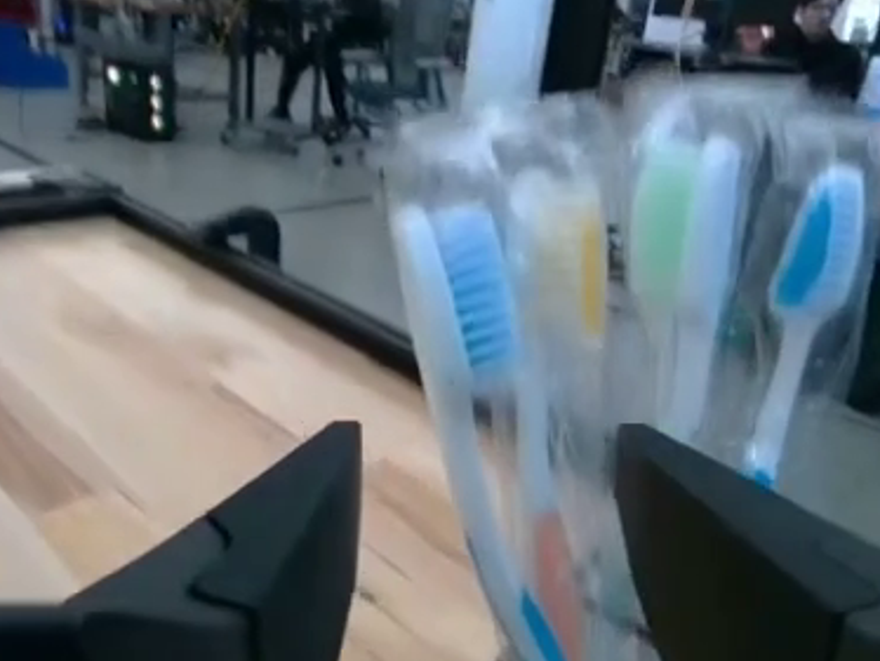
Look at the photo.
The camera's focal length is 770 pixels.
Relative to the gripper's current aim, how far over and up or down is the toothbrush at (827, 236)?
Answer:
2.7 inches right; 0.8 inches up
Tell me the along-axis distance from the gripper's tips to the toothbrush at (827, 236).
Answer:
1.9 inches
